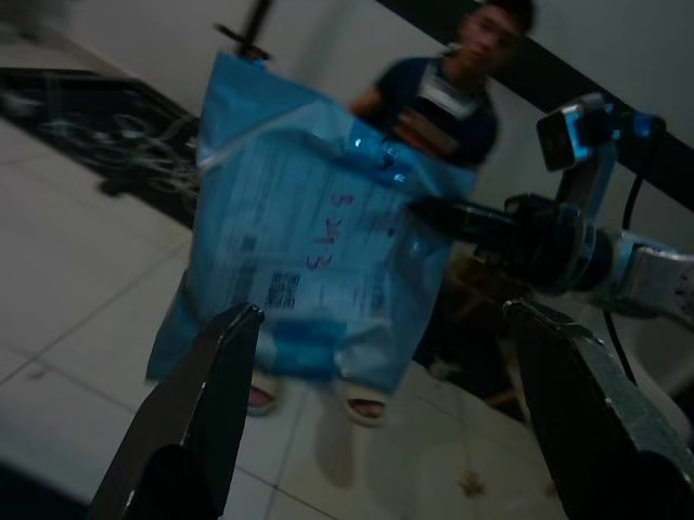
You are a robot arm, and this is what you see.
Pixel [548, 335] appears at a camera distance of 8.8 cm.
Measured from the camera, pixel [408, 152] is 26.4 cm away.
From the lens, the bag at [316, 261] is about 26.5 cm away.
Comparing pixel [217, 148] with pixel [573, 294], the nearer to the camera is pixel [217, 148].
